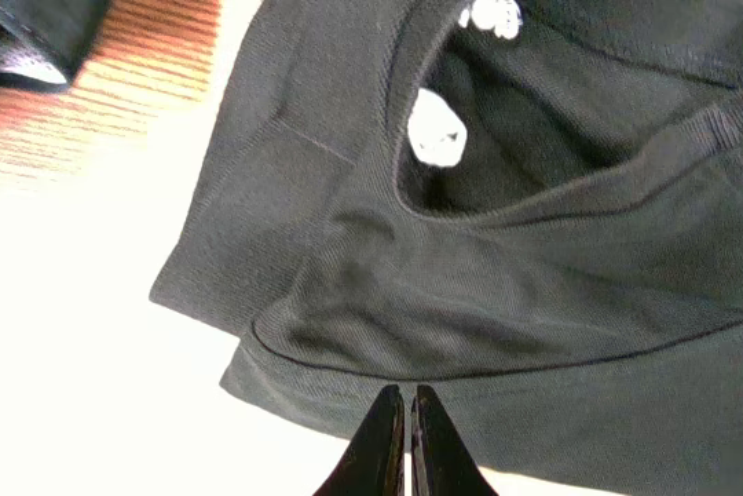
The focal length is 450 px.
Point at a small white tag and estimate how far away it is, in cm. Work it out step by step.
Pixel: (436, 130)
Edge pixels: (427, 162), (446, 103)
Apparent size = √((446 - 427)² + (162 - 103)²) = 62 px
Actual size ≈ 1.6 cm
Distance = focal length × actual size / apparent size = 450 × 1.6 / 62 = 11.6 cm
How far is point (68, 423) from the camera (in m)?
0.172
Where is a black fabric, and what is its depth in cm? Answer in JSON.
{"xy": [596, 277], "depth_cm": 14.1}
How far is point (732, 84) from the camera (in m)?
0.135
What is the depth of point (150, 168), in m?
0.150
